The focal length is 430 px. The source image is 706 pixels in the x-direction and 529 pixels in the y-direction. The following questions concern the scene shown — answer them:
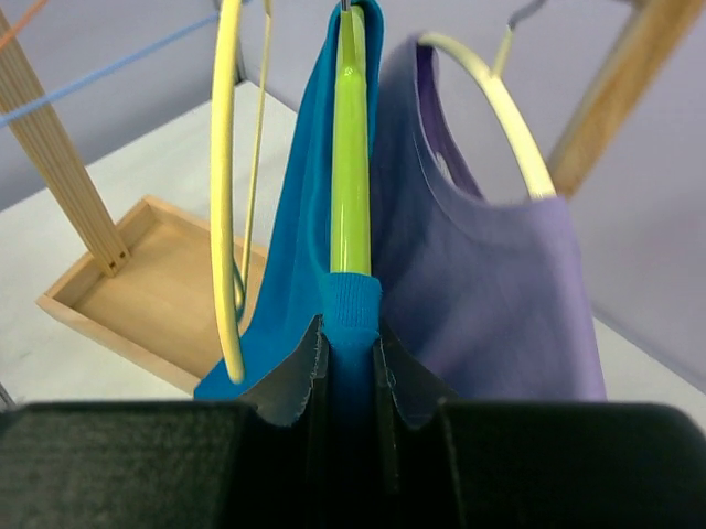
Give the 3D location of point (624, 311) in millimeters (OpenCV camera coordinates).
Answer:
(429, 68, 687)

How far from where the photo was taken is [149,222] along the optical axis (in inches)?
29.11

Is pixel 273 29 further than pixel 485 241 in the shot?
Yes

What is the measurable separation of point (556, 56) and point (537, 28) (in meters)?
0.042

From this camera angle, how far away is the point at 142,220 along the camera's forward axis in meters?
0.726

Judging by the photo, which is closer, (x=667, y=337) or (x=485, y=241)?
(x=485, y=241)

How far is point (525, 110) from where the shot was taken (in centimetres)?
59.8

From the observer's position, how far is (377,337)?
0.117 metres

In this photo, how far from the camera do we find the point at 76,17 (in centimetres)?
69.4

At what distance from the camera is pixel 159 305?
673 mm

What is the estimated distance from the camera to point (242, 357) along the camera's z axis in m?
0.247

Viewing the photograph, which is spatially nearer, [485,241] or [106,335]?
[485,241]

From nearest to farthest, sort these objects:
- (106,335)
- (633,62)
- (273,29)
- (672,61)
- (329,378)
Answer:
(329,378), (633,62), (672,61), (106,335), (273,29)

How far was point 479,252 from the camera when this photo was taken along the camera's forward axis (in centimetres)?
23.7

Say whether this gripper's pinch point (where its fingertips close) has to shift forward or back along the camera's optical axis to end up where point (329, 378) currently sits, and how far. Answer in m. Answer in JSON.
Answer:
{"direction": "back", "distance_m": 0.047}

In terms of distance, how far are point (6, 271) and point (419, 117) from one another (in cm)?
73.1

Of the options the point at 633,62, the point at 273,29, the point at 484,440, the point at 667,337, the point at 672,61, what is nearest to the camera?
the point at 484,440

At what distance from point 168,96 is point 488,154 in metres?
0.685

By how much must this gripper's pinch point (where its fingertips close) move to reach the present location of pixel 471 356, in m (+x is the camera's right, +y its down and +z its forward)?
(0.066, 0.030, 0.093)

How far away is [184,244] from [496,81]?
2.079 feet

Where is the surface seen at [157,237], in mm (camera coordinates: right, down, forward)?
(-344, -55, 740)

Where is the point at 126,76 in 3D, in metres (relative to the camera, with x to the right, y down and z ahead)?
(-0.443, -0.370, 0.820)

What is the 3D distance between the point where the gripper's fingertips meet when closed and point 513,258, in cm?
10.0

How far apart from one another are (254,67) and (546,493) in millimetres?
1081

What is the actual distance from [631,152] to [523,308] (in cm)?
45.9

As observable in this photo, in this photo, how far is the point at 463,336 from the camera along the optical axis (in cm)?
24.9

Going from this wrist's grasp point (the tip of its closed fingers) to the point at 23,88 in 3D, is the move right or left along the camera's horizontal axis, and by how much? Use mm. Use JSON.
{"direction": "left", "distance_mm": 347}
